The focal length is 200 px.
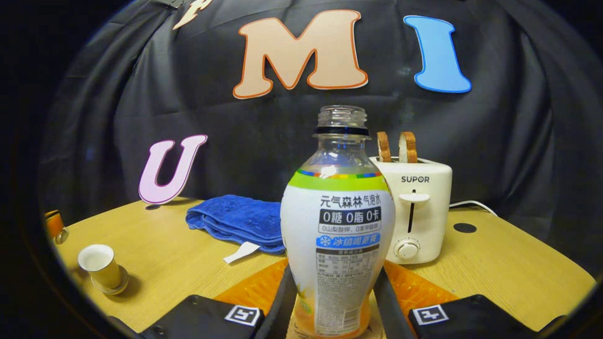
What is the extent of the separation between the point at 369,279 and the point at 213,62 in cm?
85.2

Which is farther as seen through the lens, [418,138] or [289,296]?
[418,138]

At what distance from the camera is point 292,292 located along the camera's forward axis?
103mm

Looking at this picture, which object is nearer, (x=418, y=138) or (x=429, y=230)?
(x=429, y=230)

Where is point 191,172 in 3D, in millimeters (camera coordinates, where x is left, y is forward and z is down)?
(451, 732, 12)

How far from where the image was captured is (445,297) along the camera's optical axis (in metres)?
0.063

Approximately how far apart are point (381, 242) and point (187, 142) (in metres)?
0.827

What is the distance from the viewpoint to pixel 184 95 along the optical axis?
686 mm

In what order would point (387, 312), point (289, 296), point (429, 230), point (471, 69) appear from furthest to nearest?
point (471, 69)
point (429, 230)
point (289, 296)
point (387, 312)

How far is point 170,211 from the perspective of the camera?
0.569 metres

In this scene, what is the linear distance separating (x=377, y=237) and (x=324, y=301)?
2.33 inches

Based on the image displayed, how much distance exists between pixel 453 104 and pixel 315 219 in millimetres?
559

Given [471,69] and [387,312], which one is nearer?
[387,312]

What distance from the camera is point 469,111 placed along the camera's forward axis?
38.5cm

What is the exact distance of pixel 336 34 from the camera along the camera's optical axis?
48.2 centimetres

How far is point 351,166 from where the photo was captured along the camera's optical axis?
3.76 inches

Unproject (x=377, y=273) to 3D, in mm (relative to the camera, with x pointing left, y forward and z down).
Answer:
(-43, 98, 71)

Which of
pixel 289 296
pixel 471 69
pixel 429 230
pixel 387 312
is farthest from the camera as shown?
pixel 471 69

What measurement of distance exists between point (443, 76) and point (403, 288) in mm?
590

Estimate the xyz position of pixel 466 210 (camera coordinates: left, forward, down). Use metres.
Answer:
(-0.482, 0.436, 0.138)

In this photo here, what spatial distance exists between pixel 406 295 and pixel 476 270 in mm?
256

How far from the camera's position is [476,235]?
0.284 meters

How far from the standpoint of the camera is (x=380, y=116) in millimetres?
492
